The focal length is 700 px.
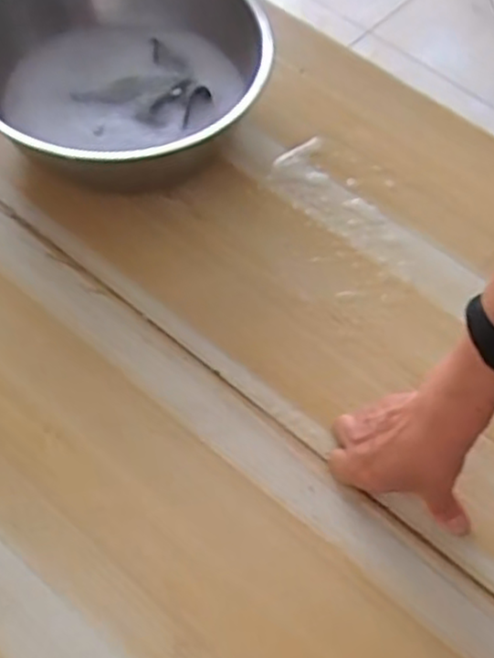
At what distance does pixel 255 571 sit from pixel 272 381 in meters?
0.16

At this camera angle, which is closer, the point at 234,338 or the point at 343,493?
the point at 343,493

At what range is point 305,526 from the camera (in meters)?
0.52

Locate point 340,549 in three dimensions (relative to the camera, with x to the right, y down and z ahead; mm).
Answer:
(70, 166, 513)

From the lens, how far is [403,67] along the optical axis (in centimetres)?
165.9

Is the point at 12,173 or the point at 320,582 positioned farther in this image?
the point at 12,173

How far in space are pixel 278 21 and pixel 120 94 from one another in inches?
6.96

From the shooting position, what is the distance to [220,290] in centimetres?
63.8

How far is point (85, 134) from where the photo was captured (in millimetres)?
696

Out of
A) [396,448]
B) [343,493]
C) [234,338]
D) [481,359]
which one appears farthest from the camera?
[234,338]

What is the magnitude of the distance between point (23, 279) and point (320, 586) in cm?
37.0

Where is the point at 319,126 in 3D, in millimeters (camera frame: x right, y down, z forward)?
(74, -204, 733)

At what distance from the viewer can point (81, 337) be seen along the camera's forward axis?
606 millimetres

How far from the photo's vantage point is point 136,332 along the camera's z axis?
0.61 meters

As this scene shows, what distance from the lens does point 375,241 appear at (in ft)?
2.18

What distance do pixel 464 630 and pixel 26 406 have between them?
1.241ft

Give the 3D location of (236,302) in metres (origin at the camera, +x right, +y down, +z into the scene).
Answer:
(-0.009, -0.023, 0.629)

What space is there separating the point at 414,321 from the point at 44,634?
0.39m

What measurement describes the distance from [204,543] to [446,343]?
263 millimetres

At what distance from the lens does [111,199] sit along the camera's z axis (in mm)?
680

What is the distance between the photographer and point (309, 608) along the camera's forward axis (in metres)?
0.49

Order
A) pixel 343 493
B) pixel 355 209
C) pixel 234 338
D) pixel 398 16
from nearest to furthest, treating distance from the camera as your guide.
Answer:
1. pixel 343 493
2. pixel 234 338
3. pixel 355 209
4. pixel 398 16

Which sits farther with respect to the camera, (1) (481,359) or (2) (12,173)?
(2) (12,173)
